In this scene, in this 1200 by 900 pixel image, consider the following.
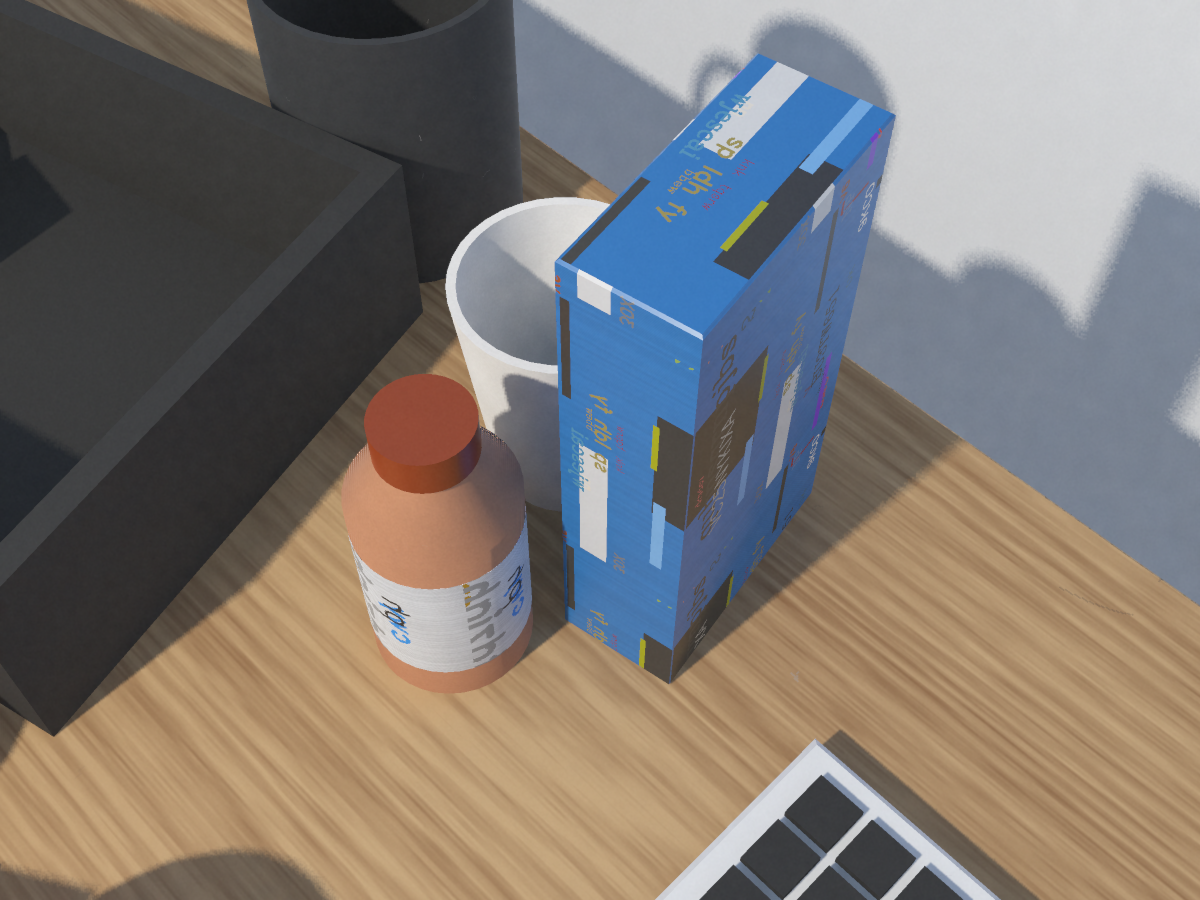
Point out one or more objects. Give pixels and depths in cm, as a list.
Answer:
- bottle (439,537): 38.9 cm

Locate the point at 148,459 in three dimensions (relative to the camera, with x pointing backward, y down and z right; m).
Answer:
(-0.427, 0.003, -0.133)

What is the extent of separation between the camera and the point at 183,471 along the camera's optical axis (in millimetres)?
446

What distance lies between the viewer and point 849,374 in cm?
52.9

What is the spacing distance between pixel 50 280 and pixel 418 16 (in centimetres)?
17.3

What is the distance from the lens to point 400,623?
0.423 meters

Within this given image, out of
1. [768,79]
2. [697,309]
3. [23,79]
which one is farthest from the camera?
[23,79]

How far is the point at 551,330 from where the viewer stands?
494 mm

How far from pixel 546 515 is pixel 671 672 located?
75 millimetres

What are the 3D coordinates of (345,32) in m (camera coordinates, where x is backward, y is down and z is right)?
(-0.556, -0.160, -0.098)

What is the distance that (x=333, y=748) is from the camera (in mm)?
444

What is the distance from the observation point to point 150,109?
52.3 cm

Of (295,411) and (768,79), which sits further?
(295,411)

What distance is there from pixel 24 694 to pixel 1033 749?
0.993 ft

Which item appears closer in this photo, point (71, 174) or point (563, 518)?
point (563, 518)

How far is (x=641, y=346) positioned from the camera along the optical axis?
1.095 feet

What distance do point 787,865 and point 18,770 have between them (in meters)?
0.232

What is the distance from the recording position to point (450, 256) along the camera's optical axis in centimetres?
54.7
